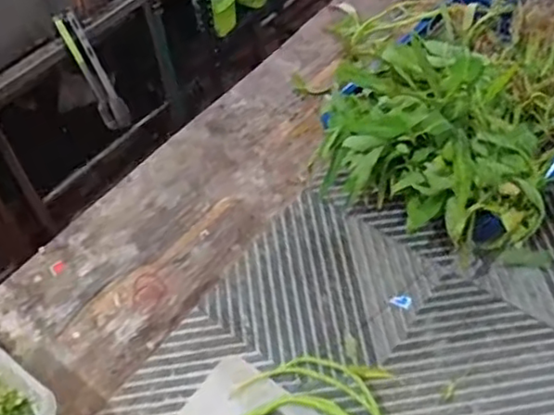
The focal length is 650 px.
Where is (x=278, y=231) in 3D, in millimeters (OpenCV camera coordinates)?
(3, 27, 763)

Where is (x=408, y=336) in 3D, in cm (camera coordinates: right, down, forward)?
(13.7, 13.4, 68.0)

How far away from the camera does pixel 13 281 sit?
2.482ft

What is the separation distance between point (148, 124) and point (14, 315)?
1291 millimetres

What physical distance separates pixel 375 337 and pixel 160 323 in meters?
0.23

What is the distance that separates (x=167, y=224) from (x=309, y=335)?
226 mm

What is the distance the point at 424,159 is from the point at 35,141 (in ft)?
6.50

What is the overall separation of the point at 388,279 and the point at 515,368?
0.515ft

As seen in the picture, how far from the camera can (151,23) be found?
161.7 cm

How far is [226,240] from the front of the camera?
0.77 meters

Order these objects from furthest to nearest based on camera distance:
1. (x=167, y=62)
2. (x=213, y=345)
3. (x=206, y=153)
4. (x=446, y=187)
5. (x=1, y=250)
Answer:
(x=167, y=62) → (x=1, y=250) → (x=206, y=153) → (x=213, y=345) → (x=446, y=187)

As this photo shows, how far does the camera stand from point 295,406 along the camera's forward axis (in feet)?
2.09

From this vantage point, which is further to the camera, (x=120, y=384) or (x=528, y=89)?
(x=528, y=89)

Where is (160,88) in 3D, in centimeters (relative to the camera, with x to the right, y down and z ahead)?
(-33.9, -34.8, 189.8)

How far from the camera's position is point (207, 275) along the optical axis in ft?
2.42

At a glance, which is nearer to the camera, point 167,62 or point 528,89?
point 528,89

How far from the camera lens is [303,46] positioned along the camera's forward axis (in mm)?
948

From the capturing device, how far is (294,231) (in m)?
0.76

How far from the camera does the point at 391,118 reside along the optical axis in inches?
25.75

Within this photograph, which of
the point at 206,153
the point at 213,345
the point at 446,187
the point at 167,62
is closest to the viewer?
the point at 446,187

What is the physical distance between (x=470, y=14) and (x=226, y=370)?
0.53 meters

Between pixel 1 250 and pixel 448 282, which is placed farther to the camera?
pixel 1 250

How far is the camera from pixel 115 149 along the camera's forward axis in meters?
2.00
